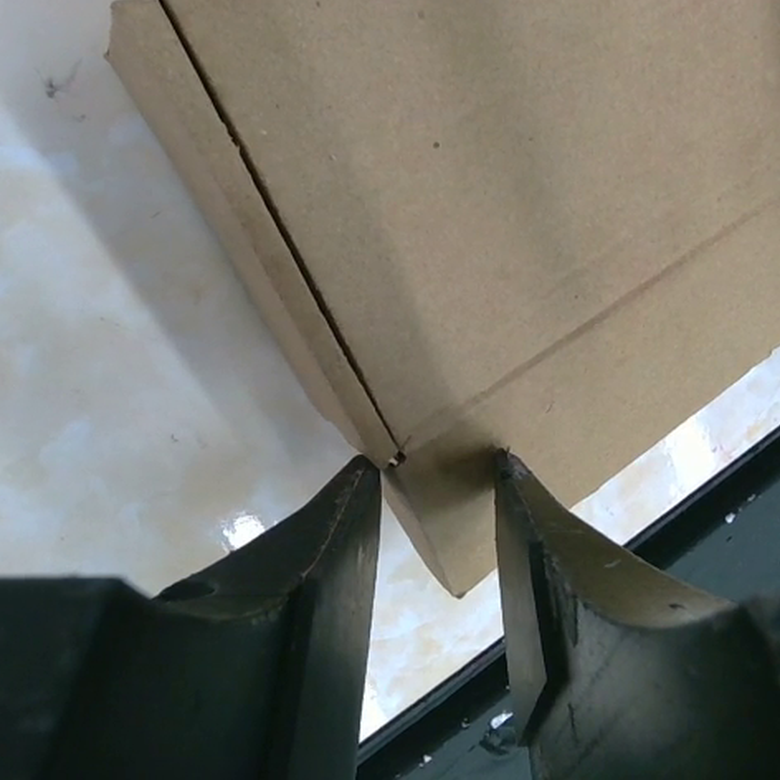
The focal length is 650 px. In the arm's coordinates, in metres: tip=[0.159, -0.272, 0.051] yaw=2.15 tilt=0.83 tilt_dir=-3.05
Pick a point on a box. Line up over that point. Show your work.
Box: at (516, 220)
Where the gripper would land: (435, 470)
Gap right in the image: about 0.011 m
Gap up in the image: about 0.056 m
Image right, in the arm's axes = (cos(yaw), sin(yaw)) = (cos(2.15), sin(2.15)) = (-0.547, 0.837)
Image up, in the arm's axes = (-sin(yaw), cos(yaw)) = (-0.837, -0.547)
Move = gap right * image right + gap up * image up = 0.011 * (-0.547, 0.837) + 0.056 * (-0.837, -0.547) = (-0.053, -0.021) m
Target = tip + move = (0.159, -0.272) + (-0.053, -0.021) = (0.106, -0.293) m
Length of the move = sqrt((-0.053)^2 + (-0.021)^2) = 0.057 m
Already lined up (within 0.02 m)? 0.057 >= 0.02, so no
